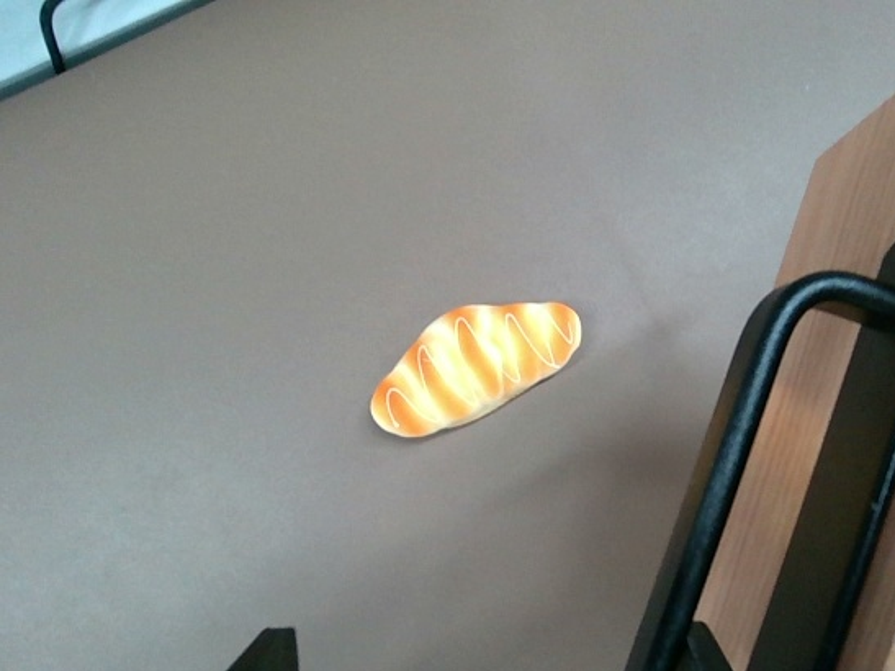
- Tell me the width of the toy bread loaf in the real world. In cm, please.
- 6.2 cm
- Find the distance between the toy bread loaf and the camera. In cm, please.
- The camera is 36.2 cm from the toy bread loaf.
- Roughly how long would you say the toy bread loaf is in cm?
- It's about 13.1 cm long.
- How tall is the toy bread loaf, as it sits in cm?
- It stands 3.3 cm high.
